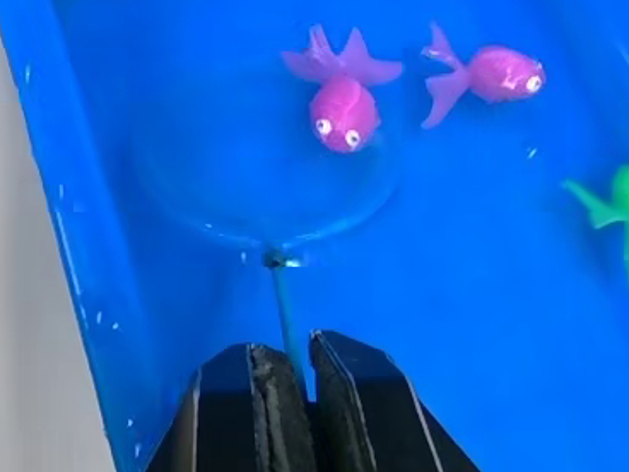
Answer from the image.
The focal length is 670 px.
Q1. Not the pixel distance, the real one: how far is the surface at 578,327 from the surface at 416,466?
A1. around 13.7 cm

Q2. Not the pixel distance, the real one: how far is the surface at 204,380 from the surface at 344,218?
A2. around 10.9 cm

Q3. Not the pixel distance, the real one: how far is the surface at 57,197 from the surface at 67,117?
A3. around 1.8 cm

